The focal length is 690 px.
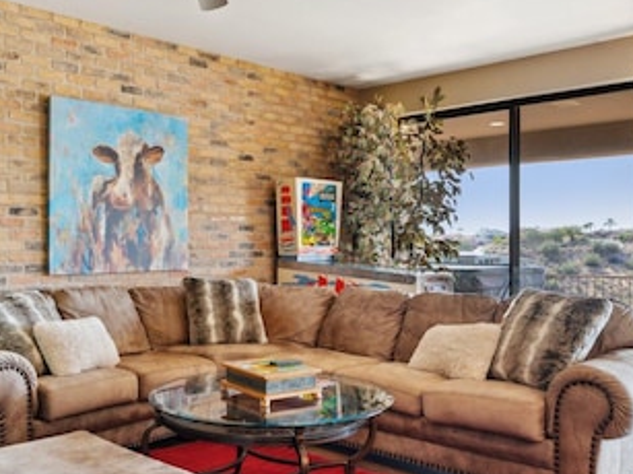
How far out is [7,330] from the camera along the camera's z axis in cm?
351

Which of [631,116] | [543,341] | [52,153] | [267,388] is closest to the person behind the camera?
[267,388]

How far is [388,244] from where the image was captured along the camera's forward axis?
635 centimetres

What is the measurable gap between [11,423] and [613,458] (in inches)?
106

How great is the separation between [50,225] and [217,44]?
1922 millimetres

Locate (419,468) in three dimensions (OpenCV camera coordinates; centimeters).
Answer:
(53, 122, 371)

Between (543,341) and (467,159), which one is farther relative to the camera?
(467,159)

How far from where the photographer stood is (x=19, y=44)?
13.7 ft

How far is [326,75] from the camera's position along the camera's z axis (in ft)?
20.7

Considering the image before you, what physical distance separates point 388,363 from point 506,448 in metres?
1.01

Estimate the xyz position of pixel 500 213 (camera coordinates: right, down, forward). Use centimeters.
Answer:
(154, -20, 617)

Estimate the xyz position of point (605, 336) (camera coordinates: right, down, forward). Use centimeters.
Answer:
(145, 51, 375)

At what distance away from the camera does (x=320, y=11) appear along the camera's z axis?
453 cm

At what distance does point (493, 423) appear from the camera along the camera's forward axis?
3240 mm

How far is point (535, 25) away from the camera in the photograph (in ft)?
16.4

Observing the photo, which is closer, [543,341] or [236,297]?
[543,341]

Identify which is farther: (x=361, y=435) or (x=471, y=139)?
(x=471, y=139)

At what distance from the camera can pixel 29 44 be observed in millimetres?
4224

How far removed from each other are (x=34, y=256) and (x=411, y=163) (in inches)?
137

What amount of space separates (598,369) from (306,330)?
213 centimetres

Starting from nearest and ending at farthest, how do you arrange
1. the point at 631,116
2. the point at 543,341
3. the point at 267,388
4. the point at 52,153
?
the point at 267,388
the point at 543,341
the point at 52,153
the point at 631,116

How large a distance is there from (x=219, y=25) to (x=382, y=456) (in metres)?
3.01

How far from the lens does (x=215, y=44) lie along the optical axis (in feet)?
17.1
